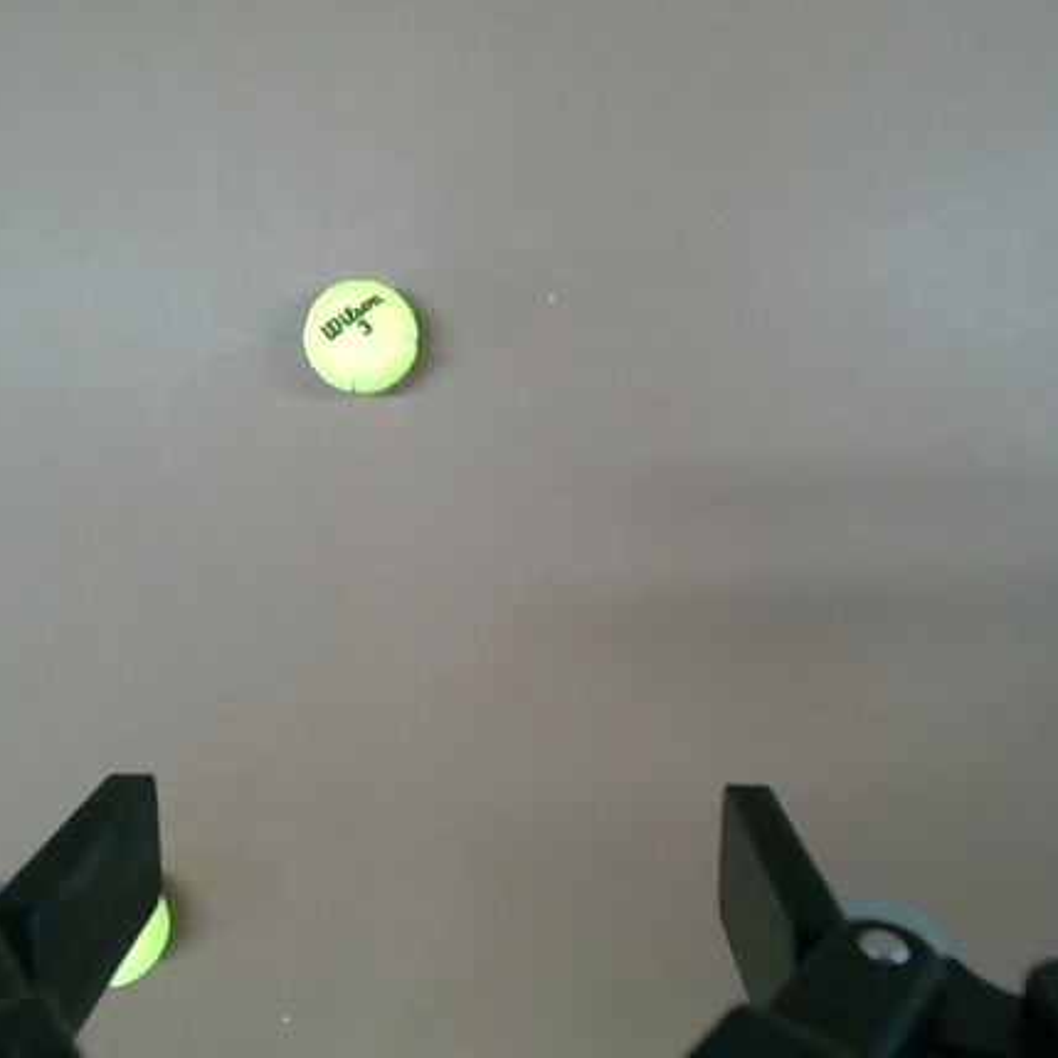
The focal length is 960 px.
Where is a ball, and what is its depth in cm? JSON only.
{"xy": [358, 336], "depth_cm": 55.8}
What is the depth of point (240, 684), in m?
0.638
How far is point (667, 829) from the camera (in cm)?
65.6
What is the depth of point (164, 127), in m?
0.601
